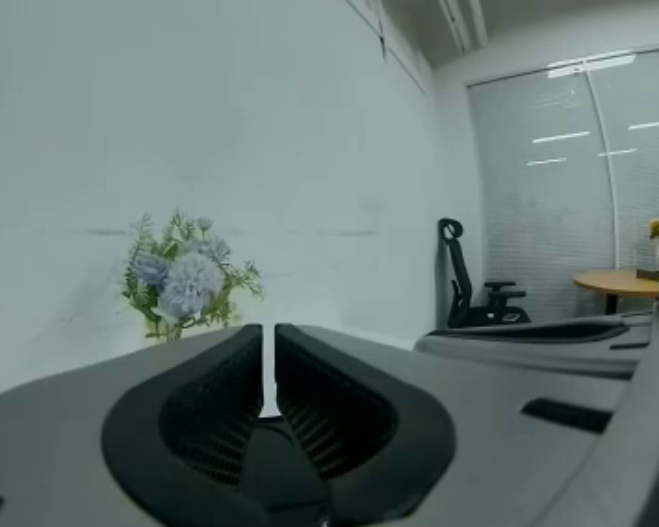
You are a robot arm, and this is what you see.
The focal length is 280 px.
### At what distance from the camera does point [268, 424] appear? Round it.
33 centimeters.

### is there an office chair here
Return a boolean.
True

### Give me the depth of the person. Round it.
No person visible.

